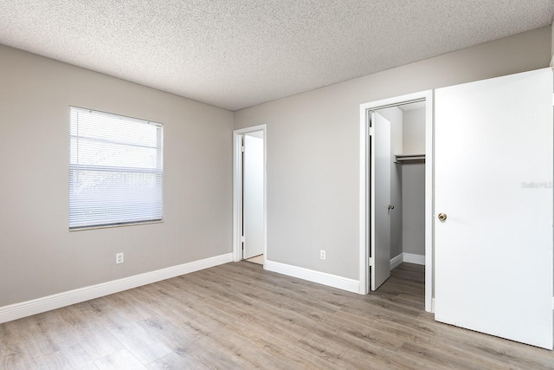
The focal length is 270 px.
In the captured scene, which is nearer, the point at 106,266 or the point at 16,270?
the point at 16,270

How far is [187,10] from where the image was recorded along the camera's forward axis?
1.95m

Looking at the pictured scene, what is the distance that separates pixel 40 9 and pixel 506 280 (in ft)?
13.2

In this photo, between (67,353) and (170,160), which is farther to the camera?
(170,160)

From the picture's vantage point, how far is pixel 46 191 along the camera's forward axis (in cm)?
265

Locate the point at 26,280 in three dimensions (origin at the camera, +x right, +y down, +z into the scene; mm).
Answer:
(-2369, 900, 2523)

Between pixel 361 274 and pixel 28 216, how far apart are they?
3449 millimetres

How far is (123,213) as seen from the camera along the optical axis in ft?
10.6

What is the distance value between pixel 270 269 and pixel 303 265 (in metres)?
0.61

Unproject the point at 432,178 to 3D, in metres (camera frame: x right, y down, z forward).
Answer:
(1.50, -0.06, 2.57)

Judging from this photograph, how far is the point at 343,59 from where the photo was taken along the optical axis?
2.69m

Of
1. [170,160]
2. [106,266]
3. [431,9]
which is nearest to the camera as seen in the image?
[431,9]

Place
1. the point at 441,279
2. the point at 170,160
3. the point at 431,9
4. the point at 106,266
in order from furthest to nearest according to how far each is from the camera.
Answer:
the point at 170,160 > the point at 106,266 > the point at 441,279 > the point at 431,9

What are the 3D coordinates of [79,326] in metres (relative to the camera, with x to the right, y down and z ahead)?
(-1.74, 1.24, 2.35)

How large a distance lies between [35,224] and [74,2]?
203 cm

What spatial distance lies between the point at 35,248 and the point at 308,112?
132 inches

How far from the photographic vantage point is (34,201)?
8.47ft

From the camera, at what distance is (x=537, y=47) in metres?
2.16

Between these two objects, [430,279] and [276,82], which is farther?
[276,82]

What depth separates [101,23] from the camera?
82.4 inches

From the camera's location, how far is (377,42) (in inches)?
93.6

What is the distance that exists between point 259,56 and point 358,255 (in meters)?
2.41

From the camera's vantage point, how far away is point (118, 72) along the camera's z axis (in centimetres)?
300
